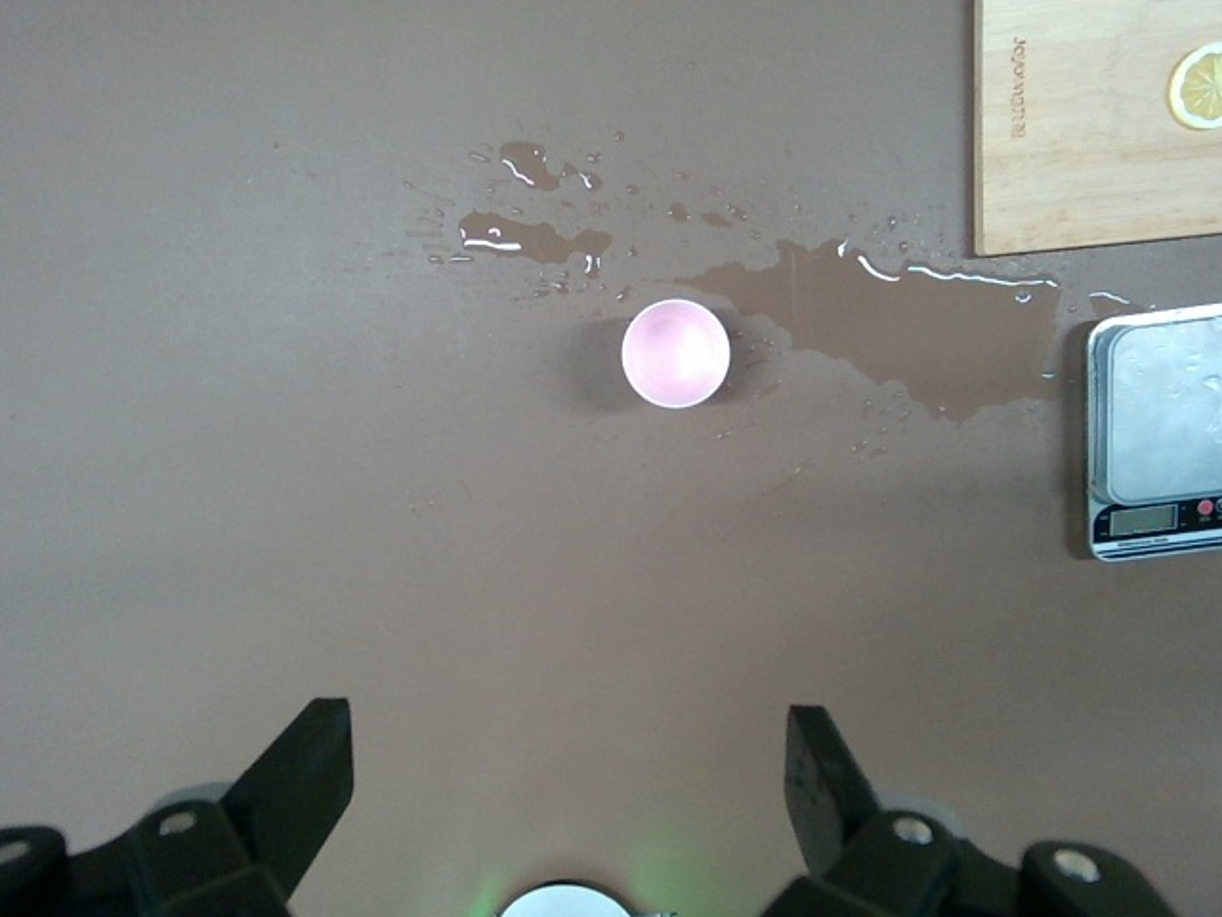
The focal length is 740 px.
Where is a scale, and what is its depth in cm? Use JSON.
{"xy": [1152, 363], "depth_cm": 57.0}
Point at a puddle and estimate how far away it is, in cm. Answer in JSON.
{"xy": [951, 335], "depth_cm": 60.4}
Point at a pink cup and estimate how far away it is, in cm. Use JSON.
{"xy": [676, 344], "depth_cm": 55.6}
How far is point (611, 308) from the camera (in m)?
0.603
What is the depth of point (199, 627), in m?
0.663
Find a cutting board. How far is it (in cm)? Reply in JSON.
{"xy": [1089, 161], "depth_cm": 56.5}
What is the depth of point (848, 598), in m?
0.652
